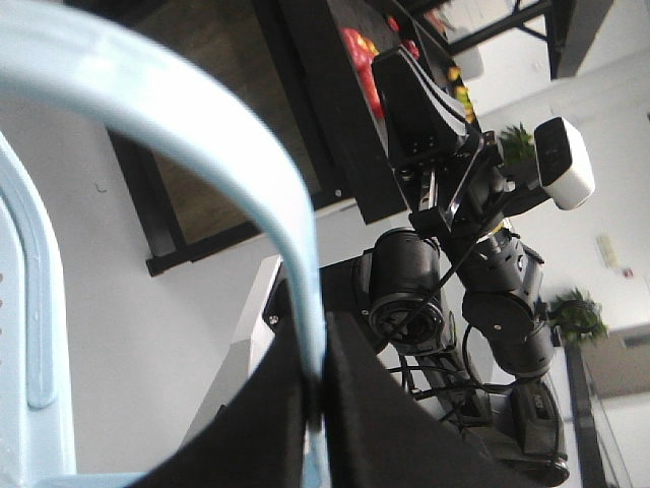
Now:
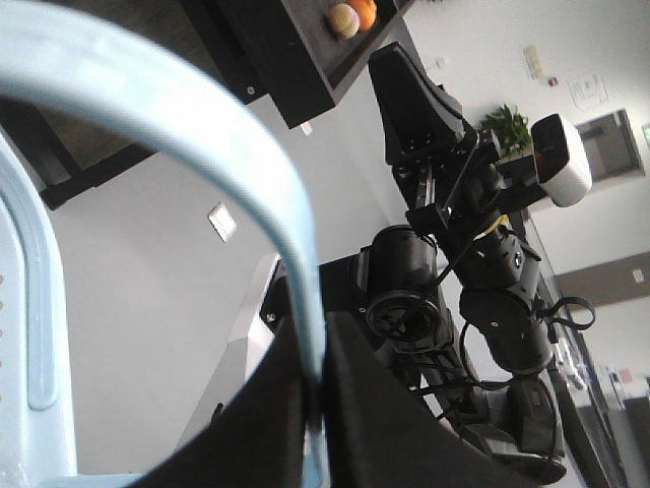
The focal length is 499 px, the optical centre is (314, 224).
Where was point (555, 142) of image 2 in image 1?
moved
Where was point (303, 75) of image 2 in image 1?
[384, 182]
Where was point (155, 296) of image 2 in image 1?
[214, 377]
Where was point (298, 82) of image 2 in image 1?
[380, 187]
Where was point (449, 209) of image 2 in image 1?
moved
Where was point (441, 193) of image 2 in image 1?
moved
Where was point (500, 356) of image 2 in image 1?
moved
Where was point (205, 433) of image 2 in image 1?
on the gripper
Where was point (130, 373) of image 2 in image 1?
[175, 443]
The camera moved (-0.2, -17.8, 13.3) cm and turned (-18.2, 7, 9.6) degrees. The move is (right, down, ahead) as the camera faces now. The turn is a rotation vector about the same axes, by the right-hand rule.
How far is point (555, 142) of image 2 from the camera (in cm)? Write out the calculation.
In image 1: it moved, so can't triangulate
Estimated depth: about 33.7 cm
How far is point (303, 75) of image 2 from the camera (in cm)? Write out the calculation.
In image 1: (384, 182)
Lens distortion: small
Without the rotation = (384, 182) rotated by (18.2, -7, -9.6) degrees = (303, 7)
Disparity in y = 7 - 75 = -68 px
Pixels from centre = 7 - 224 = -217 px
Depth = (focal length * move down - pixels from centre * move ahead) / disparity = (499 * (-17.8) - (-217) * 13.3) / (-68) = (-8882.2 - (-2886.1)) / (-68) = -5996.1 / (-68) = 88.2 cm
